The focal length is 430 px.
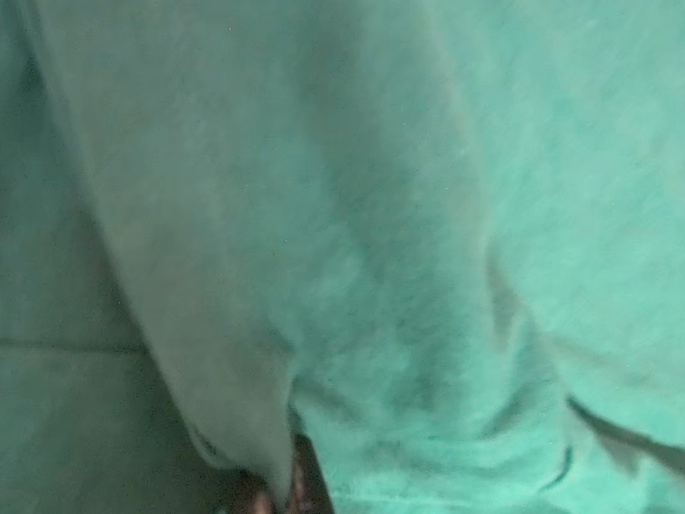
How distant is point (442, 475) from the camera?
11.6 centimetres

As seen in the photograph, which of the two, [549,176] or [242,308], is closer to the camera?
[242,308]

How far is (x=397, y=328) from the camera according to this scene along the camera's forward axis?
10.1 cm

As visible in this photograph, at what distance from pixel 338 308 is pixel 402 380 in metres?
0.023

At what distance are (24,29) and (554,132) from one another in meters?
0.123

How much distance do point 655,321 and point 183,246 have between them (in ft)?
0.498

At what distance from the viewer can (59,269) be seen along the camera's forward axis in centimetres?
7.1

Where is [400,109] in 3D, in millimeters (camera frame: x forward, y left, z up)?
(90, -11, 29)

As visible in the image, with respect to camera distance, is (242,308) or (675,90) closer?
(242,308)

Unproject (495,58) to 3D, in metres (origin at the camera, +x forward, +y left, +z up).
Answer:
(0.108, -0.036, 0.045)

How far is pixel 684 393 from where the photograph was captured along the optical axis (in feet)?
0.565

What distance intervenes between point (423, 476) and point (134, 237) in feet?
0.289

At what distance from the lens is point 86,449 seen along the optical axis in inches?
3.12

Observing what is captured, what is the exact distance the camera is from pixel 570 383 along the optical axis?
14.2cm

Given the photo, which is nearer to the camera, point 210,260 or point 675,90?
point 210,260

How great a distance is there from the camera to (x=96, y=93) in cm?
6.8

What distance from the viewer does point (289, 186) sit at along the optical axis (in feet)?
0.285
